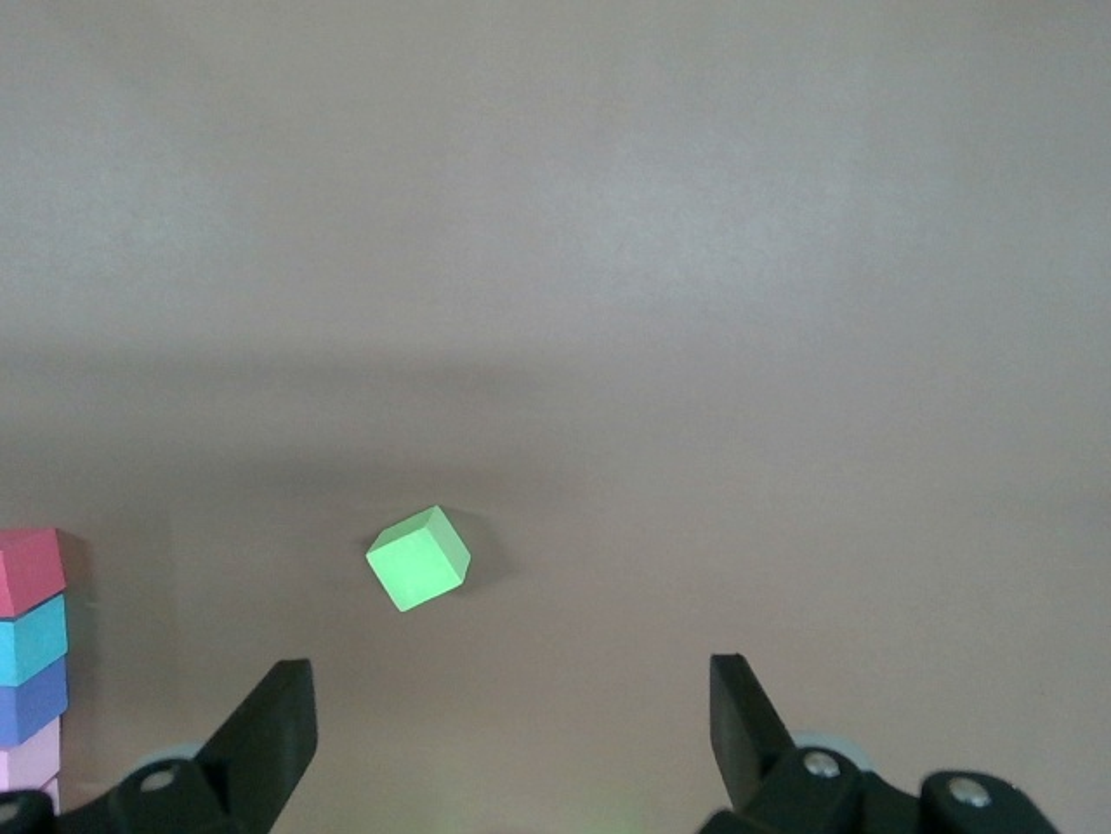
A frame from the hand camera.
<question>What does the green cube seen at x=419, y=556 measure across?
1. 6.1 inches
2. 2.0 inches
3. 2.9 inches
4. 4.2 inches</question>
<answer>3</answer>
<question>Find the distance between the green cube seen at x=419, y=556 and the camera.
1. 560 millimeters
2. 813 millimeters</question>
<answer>1</answer>
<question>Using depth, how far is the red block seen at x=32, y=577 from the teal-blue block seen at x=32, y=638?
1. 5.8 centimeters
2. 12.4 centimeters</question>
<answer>1</answer>
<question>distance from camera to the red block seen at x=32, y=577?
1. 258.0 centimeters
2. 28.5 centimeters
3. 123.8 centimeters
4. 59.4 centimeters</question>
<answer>4</answer>
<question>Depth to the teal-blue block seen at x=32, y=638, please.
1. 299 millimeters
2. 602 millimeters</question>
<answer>2</answer>
